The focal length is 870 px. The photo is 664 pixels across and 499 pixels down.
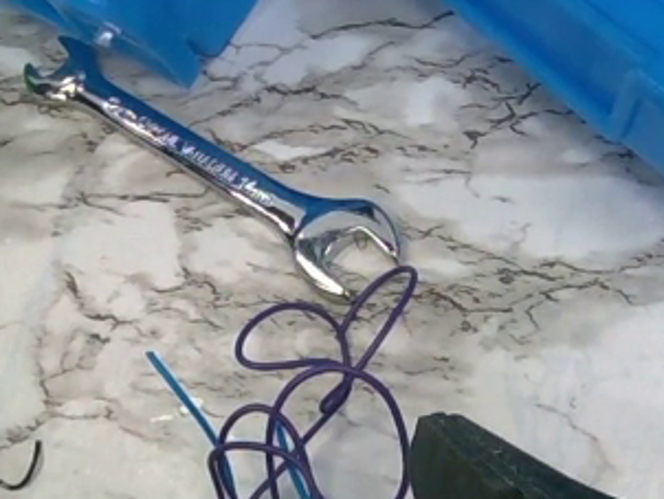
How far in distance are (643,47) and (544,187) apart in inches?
2.27

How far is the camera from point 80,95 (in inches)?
11.38

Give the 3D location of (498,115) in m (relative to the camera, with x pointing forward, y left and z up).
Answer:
(0.259, -0.046, 0.038)

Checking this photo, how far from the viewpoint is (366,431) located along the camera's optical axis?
0.23 meters

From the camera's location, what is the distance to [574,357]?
0.750 feet

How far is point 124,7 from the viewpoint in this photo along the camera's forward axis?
228 mm

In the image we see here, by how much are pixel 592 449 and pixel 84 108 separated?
18.9 cm

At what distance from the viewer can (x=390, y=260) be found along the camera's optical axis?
0.812 feet

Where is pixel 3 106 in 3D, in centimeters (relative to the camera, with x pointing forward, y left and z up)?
(29.8, 11.6, 5.1)

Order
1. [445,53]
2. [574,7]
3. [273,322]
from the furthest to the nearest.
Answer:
[445,53] > [273,322] > [574,7]

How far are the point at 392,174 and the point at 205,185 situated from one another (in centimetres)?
5.7

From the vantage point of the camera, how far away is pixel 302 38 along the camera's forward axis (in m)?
0.28

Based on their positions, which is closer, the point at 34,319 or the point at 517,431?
the point at 517,431

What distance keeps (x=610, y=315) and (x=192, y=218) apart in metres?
0.12

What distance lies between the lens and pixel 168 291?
25.8 cm

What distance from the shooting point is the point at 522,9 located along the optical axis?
22.3 centimetres

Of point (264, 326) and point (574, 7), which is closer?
point (574, 7)

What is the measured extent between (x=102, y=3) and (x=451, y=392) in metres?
0.14

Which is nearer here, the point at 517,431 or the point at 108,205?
the point at 517,431

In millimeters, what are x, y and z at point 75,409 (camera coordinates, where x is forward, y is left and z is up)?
(249, 77, -48)

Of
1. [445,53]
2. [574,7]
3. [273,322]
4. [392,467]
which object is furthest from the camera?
[445,53]

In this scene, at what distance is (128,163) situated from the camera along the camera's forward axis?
278 mm
